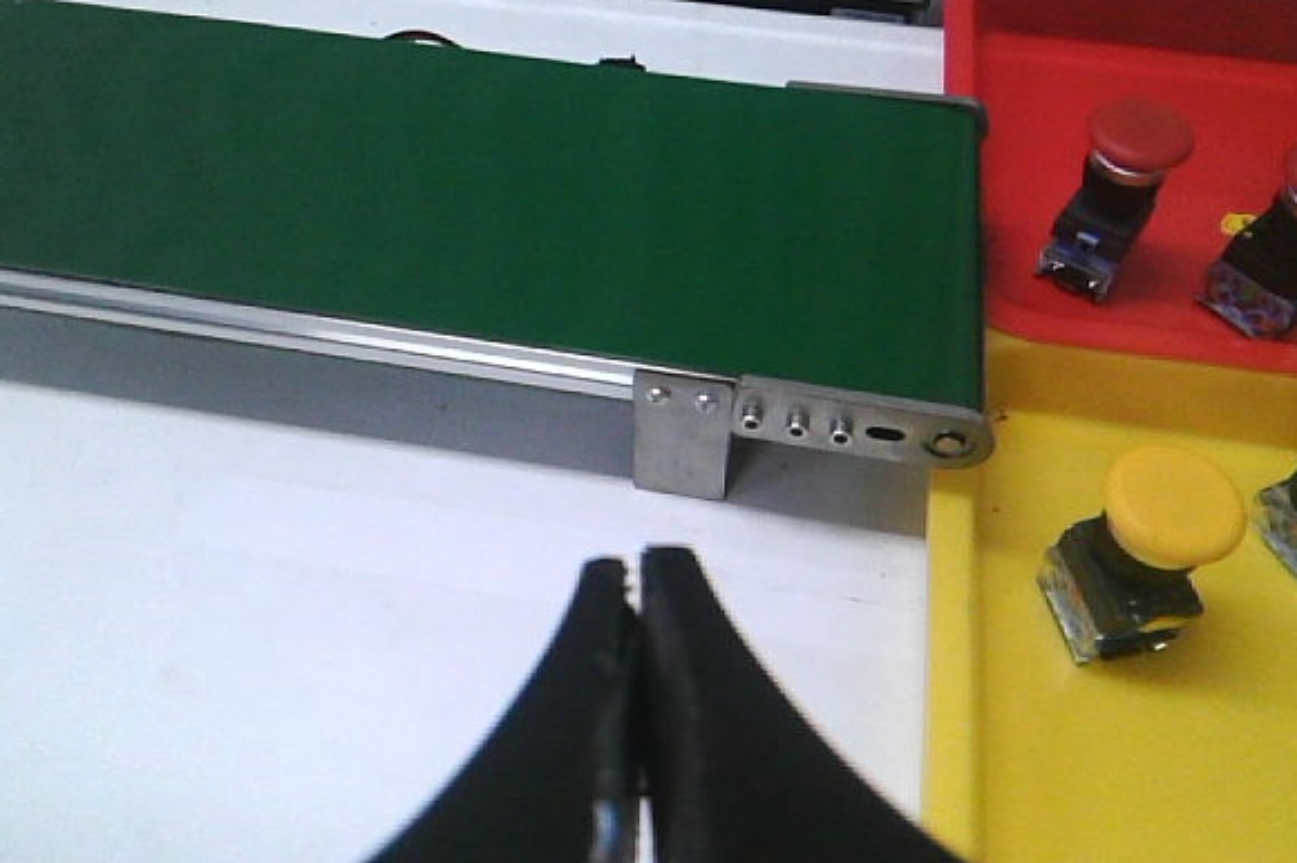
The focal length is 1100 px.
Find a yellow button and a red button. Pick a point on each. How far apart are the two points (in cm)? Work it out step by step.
Yellow button: at (1175, 508), depth ≈ 30.9 cm
Red button: at (1139, 135), depth ≈ 40.9 cm
Gap across the image ≈ 12.8 cm
Depth gap = 40.9 - 30.9 = 10.0 cm
Straight-line distance = √(gap across the image² + depth gap²) = √(12.8² + 10.0²) = 16.2 cm
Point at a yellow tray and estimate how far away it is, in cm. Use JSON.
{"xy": [1184, 772], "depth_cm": 33.7}
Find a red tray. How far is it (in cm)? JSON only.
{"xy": [1248, 57], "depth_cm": 56.0}
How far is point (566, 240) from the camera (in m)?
0.389
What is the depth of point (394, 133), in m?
0.425
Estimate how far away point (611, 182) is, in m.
0.408
